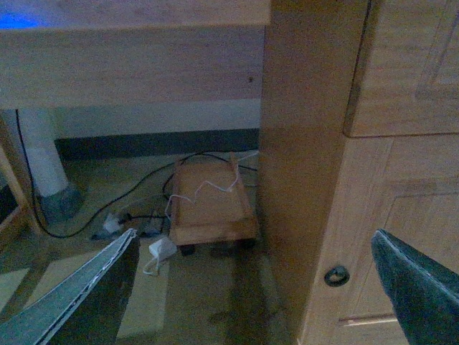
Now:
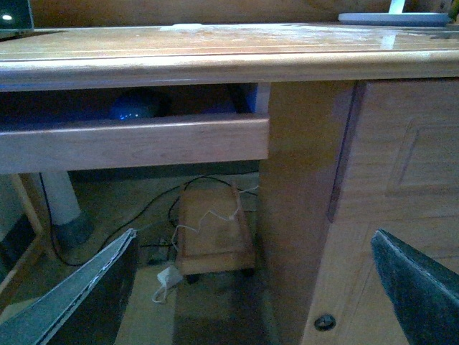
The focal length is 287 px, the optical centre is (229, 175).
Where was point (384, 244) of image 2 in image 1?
on the gripper
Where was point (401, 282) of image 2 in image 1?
on the gripper
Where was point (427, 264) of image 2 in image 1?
on the gripper
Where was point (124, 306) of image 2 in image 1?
on the gripper
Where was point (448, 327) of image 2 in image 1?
on the gripper
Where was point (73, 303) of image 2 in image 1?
on the gripper
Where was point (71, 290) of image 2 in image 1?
on the gripper
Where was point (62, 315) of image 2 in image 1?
on the gripper
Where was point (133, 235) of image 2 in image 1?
on the gripper
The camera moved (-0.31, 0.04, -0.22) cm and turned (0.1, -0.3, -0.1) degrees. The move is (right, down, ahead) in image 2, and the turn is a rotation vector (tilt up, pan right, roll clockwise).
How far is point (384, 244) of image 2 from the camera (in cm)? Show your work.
In image 1: it moves with the camera, so can't triangulate
Depth ~ 9.4 cm
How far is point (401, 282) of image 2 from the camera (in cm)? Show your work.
In image 1: it moves with the camera, so can't triangulate
Depth ~ 8.6 cm
